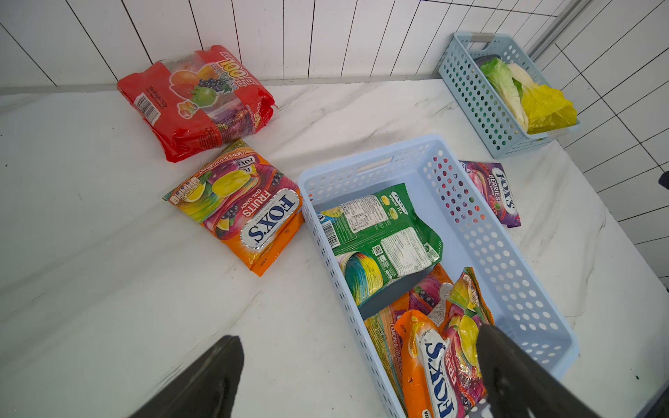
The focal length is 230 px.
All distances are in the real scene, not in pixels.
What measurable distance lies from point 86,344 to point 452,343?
0.387 metres

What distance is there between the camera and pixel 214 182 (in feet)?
1.040

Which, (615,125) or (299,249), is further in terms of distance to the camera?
(615,125)

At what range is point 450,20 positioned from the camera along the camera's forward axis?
50.9 centimetres

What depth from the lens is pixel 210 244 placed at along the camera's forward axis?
309mm

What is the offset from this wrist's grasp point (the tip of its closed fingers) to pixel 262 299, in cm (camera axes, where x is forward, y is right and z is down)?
(20.6, -10.5, 5.7)

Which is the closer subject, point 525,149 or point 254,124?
point 254,124

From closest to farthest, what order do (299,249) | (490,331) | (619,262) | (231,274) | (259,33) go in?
(490,331)
(231,274)
(299,249)
(259,33)
(619,262)

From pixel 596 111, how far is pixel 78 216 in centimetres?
99.9

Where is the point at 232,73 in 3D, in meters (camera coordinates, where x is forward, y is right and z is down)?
(0.350, -0.167, -0.191)

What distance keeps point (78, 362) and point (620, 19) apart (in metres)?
1.033

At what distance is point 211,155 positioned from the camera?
358 mm

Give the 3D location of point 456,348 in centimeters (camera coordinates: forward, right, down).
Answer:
(26.4, 12.6, 14.6)

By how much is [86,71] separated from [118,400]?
16.27 inches

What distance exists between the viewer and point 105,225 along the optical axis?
0.937ft

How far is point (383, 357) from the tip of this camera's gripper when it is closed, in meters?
0.218

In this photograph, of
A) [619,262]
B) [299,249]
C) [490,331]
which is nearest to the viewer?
[490,331]

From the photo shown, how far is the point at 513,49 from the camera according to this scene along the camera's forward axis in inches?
23.25

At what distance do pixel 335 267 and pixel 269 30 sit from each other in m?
0.368

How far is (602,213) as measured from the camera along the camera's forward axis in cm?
56.7

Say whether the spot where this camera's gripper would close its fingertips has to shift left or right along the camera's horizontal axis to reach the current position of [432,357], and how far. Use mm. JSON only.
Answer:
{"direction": "right", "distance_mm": 93}

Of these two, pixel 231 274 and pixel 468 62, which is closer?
pixel 231 274

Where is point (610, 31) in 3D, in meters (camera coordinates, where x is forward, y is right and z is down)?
(0.512, 0.582, -0.366)

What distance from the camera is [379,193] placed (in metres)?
0.363

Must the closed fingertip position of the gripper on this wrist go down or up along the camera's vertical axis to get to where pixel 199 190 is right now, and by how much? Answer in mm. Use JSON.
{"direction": "up", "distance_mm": 74}

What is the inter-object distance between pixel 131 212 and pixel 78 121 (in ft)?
0.516

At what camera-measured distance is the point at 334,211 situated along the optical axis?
32.7cm
